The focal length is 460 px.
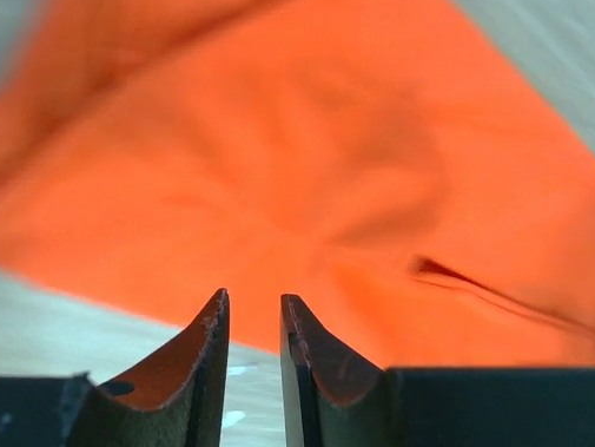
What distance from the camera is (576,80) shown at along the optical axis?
312 mm

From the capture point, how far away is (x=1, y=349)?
220 millimetres

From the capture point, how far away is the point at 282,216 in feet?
0.800

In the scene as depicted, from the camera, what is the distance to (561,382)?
0.114ft

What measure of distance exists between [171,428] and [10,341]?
0.718ft

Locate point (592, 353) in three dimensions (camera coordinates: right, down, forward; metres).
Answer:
(0.268, 0.118, 0.431)

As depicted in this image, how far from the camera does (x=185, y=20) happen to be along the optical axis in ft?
0.642

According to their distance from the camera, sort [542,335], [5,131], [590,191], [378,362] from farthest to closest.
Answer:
[542,335] → [590,191] → [378,362] → [5,131]

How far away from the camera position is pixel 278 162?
0.231 m

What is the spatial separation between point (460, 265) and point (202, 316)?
25.1 centimetres

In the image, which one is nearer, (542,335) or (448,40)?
(448,40)

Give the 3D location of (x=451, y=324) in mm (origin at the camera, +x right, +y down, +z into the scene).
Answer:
(114, 75, 345)

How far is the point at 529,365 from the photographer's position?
403mm

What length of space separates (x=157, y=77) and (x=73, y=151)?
0.158 ft

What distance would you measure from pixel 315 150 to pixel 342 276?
8.4 centimetres

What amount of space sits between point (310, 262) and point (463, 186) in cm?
11.0

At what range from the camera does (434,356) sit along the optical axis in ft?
1.140

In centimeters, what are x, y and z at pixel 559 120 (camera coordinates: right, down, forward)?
(17.1, -6.7, 31.5)

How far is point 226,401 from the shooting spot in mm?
297

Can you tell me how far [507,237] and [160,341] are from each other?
24.5 cm

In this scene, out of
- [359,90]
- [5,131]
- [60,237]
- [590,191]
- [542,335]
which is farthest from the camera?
[542,335]

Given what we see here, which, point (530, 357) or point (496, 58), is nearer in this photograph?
point (496, 58)

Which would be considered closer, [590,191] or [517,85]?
[517,85]
